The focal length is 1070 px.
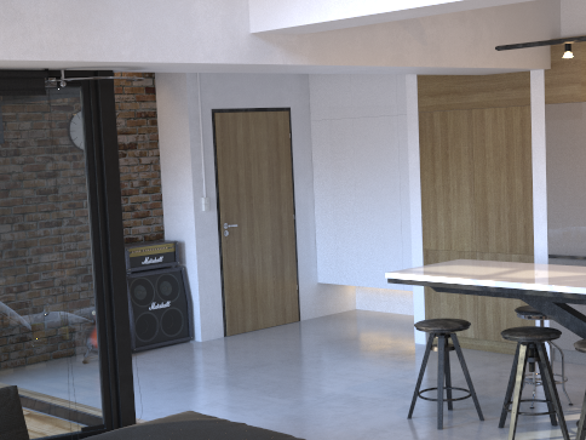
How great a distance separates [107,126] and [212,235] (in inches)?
158

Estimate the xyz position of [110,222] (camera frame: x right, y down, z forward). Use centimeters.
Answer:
(-102, 1, 603)

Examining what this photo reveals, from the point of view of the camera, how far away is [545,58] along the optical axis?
809cm

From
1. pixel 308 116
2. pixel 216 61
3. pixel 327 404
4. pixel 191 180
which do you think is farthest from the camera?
pixel 308 116

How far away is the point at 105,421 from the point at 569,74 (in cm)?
430

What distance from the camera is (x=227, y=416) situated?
23.5ft

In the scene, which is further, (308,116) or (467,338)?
(308,116)

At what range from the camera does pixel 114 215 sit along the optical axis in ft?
19.8

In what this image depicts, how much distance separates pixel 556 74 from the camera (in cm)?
812

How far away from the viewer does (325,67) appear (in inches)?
262

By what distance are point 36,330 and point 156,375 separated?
8.92ft

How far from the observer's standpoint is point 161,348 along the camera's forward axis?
31.7 feet

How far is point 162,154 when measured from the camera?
1005cm

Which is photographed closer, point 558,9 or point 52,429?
point 52,429

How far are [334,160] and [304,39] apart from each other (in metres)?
4.30

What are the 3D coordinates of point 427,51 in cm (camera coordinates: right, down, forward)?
(89, -111, 714)

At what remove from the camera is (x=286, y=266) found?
417 inches

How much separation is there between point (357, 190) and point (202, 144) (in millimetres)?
1619

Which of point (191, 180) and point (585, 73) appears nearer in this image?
point (585, 73)

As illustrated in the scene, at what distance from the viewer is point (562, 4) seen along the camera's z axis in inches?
323

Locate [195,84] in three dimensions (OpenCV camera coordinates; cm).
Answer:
(-88, -123, 977)

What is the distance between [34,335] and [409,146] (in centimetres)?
428

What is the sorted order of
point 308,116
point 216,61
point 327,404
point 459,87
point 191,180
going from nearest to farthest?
point 216,61
point 327,404
point 459,87
point 191,180
point 308,116
